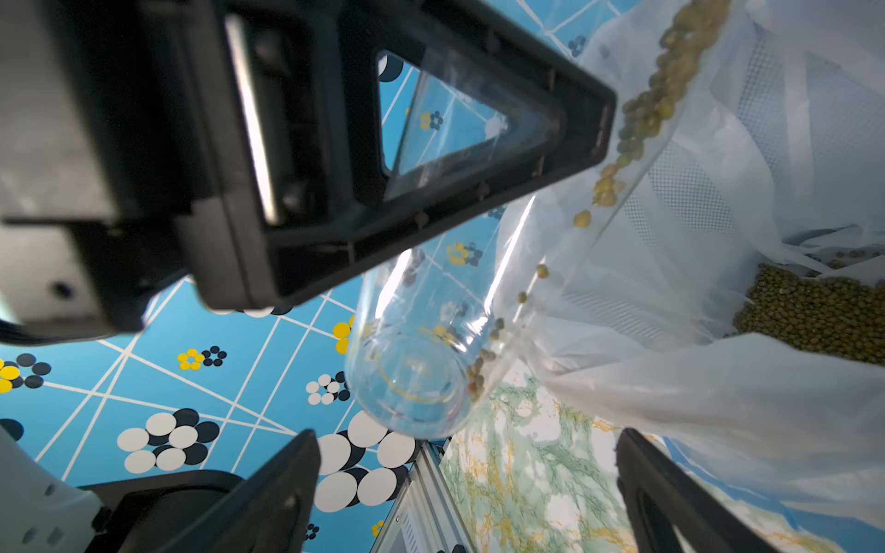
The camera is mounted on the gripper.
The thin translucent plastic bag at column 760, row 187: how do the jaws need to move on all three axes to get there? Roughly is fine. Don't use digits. right twenty-four centimetres / up three centimetres / forward nineteen centimetres
